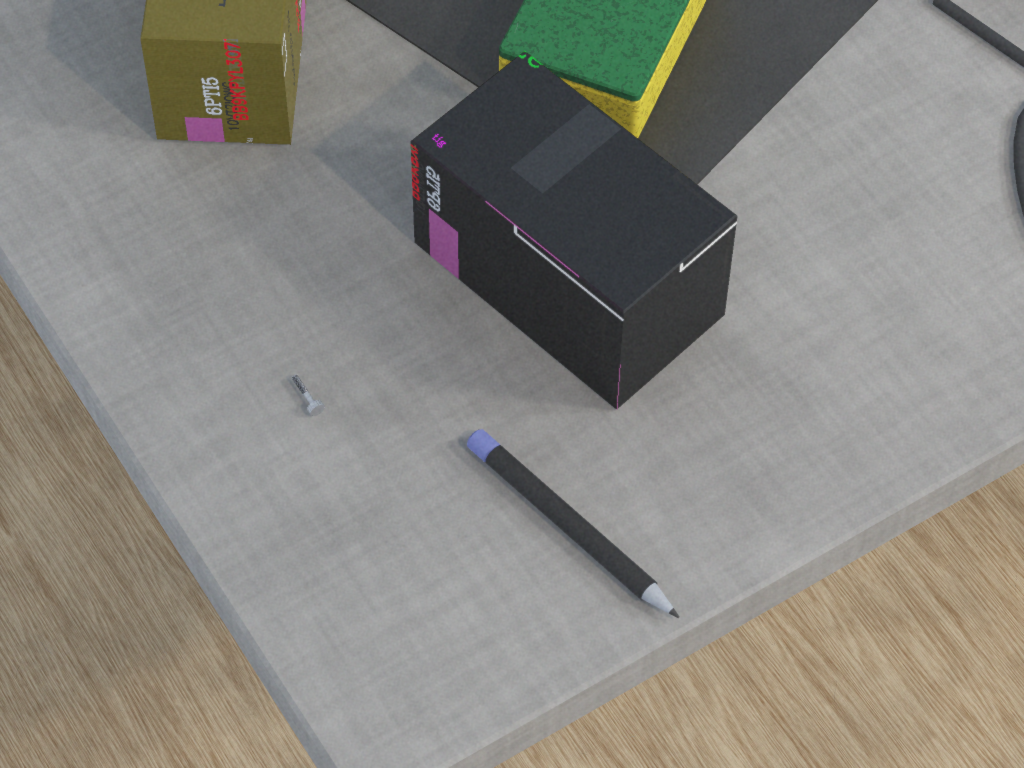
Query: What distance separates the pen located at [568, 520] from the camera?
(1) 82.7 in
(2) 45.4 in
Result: 2
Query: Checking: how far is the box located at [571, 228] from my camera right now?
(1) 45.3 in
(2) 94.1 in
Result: 1
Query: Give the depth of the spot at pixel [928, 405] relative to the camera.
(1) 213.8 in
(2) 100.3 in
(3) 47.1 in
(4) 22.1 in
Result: 3
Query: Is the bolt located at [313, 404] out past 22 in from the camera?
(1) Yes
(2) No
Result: 1
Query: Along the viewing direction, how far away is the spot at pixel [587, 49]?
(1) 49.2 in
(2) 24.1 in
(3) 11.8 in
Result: 1
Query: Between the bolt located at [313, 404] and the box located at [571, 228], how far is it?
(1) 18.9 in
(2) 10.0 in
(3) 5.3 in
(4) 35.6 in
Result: 3
